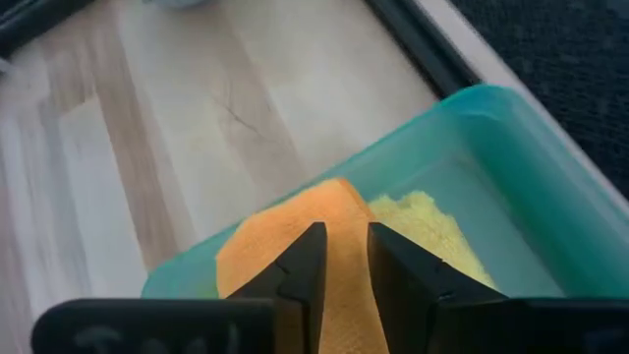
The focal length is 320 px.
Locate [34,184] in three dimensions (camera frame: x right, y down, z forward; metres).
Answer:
(-0.255, 0.006, 0.289)

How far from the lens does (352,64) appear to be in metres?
0.242

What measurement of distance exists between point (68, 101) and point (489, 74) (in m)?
0.369

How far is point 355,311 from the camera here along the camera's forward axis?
0.114 m

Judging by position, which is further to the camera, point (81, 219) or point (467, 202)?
point (81, 219)

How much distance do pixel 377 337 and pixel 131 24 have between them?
14.35 inches

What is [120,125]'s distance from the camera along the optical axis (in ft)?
0.930

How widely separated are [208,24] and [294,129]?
146 millimetres

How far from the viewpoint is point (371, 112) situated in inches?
8.90

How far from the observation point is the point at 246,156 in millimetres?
241

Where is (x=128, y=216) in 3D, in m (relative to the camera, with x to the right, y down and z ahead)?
(-0.147, 0.031, 0.252)

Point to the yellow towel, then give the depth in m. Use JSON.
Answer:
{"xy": [428, 231], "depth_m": 0.142}

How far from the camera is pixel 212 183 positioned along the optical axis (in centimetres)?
24.1

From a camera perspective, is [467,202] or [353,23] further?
[353,23]

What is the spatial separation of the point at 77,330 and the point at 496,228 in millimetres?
194

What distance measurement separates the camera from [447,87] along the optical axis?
8.16 inches

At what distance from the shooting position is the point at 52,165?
0.290 m

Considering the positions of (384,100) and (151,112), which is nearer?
(384,100)
